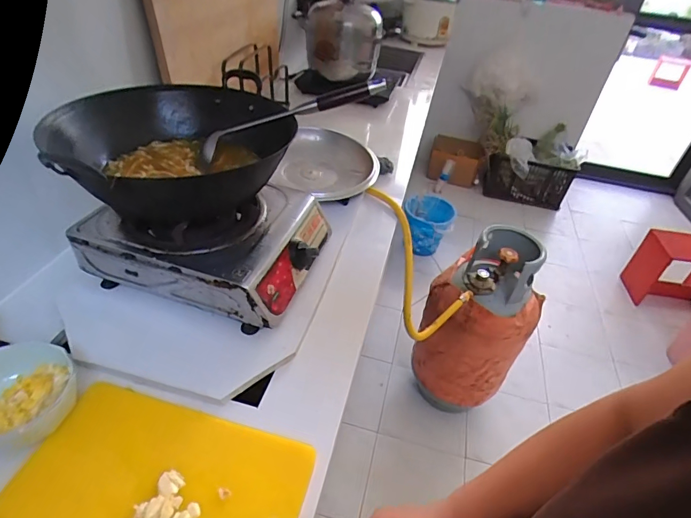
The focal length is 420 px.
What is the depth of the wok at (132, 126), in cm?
68.6
